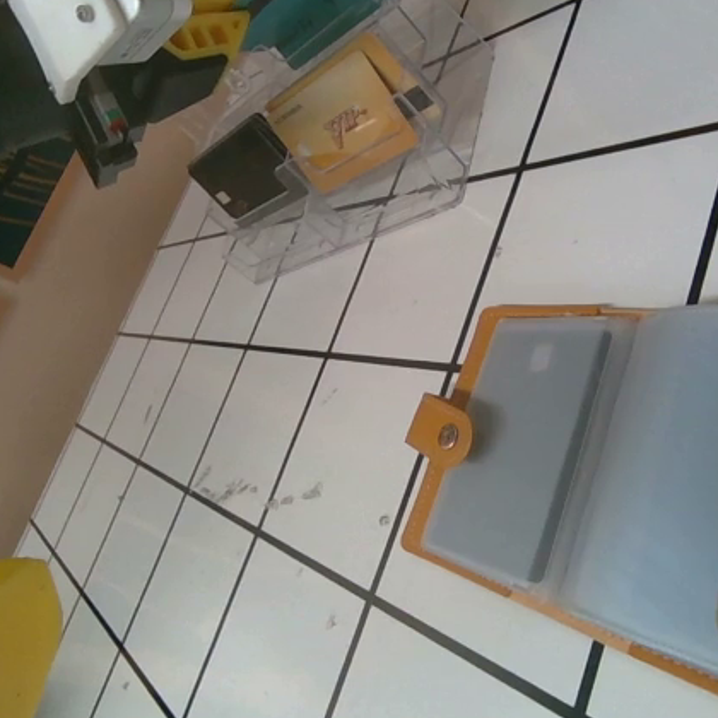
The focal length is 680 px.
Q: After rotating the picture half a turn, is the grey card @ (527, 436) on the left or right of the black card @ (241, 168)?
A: left
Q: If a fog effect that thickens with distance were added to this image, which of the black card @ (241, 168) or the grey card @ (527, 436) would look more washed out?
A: the black card
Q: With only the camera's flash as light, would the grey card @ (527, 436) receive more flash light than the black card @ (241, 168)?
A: yes
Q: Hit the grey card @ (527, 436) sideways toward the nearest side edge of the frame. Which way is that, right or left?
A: right
